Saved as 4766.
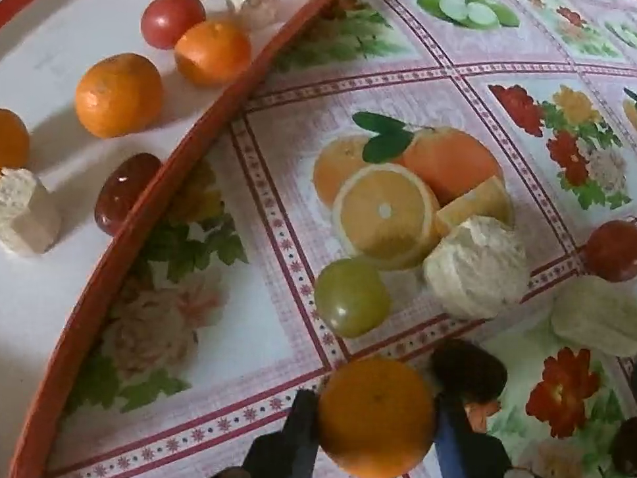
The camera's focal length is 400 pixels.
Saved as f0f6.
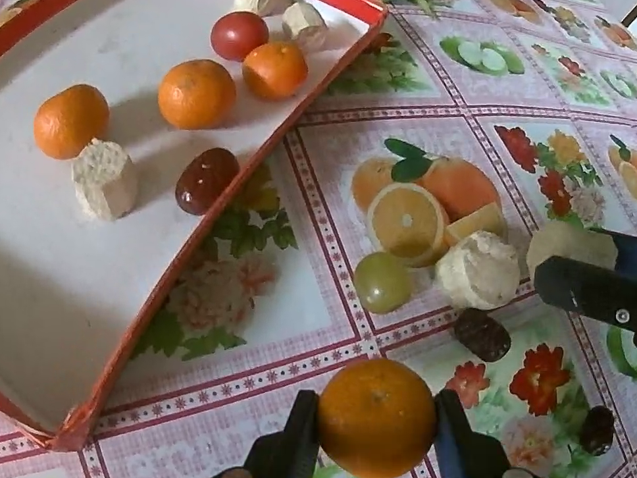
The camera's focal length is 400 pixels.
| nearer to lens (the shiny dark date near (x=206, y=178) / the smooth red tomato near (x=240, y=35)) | The shiny dark date |
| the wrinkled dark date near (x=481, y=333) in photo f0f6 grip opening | 18 mm |
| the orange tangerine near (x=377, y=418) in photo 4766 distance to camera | 102 mm |
